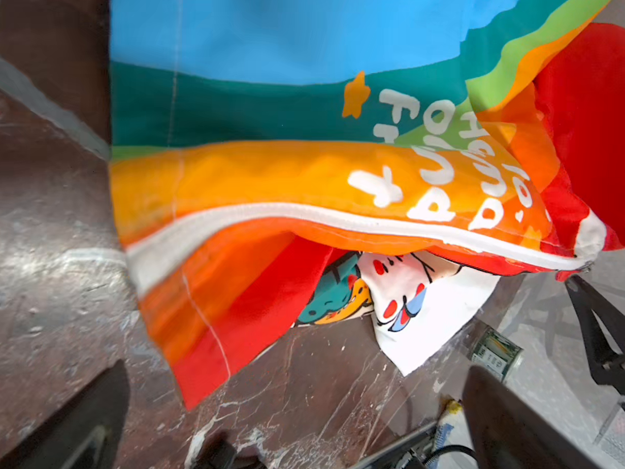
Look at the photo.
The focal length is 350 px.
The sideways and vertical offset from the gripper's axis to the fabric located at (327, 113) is 18 millimeters right and 45 millimeters up.
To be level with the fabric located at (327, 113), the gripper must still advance 95 millimeters.
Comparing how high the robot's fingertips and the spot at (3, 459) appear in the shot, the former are higher.
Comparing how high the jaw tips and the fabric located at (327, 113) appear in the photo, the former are lower.
